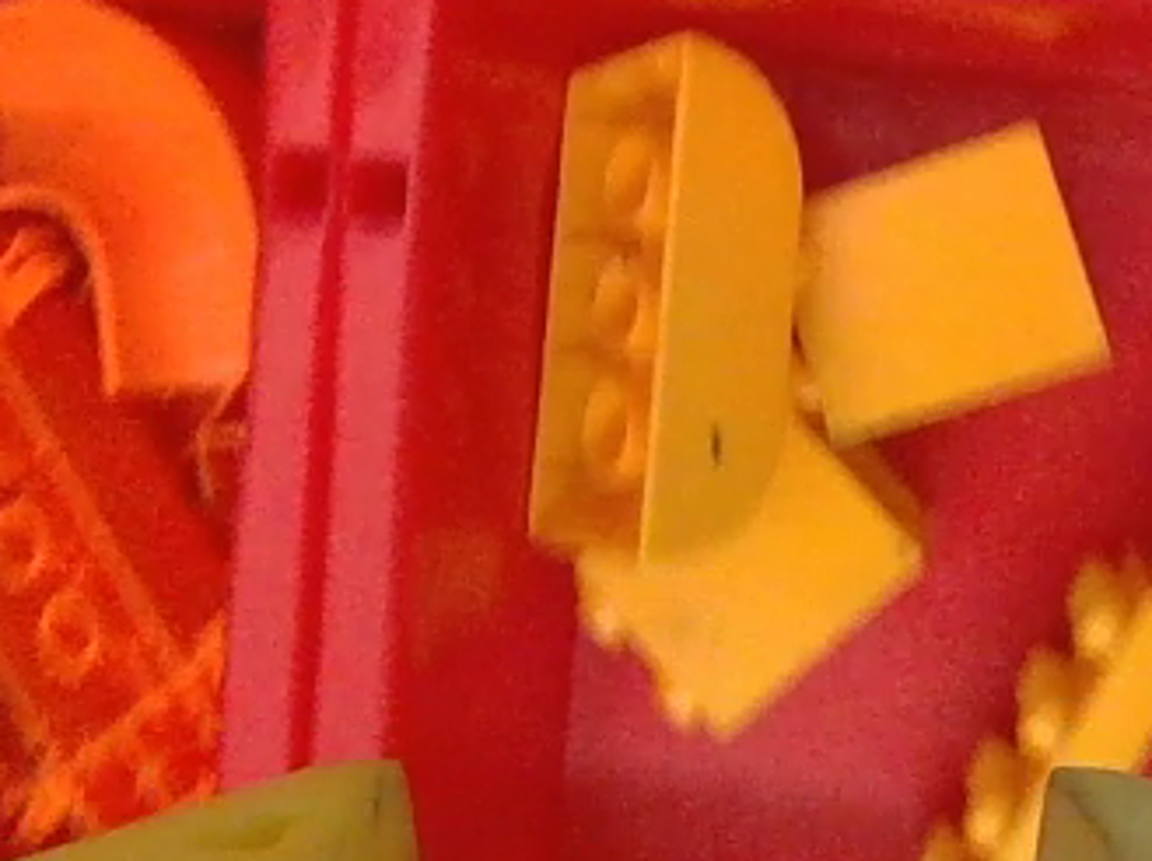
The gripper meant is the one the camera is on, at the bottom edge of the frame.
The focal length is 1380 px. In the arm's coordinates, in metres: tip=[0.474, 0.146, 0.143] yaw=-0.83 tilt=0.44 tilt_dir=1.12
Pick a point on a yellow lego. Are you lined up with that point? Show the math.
Yellow lego: pixel (1101, 705)
Going straight down, the gripper lands at: (840, 551)
Error right in the picture ≈ 0.035 m
Error up in the picture ≈ -0.020 m
Picture right, in the arm's axes = (cos(yaw), sin(yaw)) = (cos(-0.83), sin(-0.83)) = (0.675, -0.738)
Picture up, in the arm's axes = (-sin(yaw), cos(yaw)) = (0.738, 0.675)
Move = error right * picture right + error up * picture up = 0.035 * (0.675, -0.738) + (-0.020) * (0.738, 0.675) = (0.009, -0.039) m
Goal = tip + move = (0.474, 0.146) + (0.009, -0.039) = (0.483, 0.107) m
Distance to move = sqrt(0.009^2 + (-0.039)^2) = 0.040 m
Lined up (within 0.02 m)? 0.040 >= 0.02, so no
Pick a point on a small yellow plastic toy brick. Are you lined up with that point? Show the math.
Small yellow plastic toy brick: pixel (943, 302)
Going straight down, the gripper lands at: (840, 551)
Error right in the picture ≈ 0.013 m
Error up in the picture ≈ 0.034 m
Picture right, in the arm's axes = (cos(yaw), sin(yaw)) = (cos(-0.83), sin(-0.83)) = (0.675, -0.738)
Picture up, in the arm's axes = (-sin(yaw), cos(yaw)) = (0.738, 0.675)
Move = error right * picture right + error up * picture up = 0.013 * (0.675, -0.738) + 0.034 * (0.738, 0.675) = (0.034, 0.013) m
Goal = tip + move = (0.474, 0.146) + (0.034, 0.013) = (0.508, 0.159) m
Distance to move = sqrt(0.034^2 + 0.013^2) = 0.036 m
Lined up (within 0.02 m)? 0.036 >= 0.02, so no
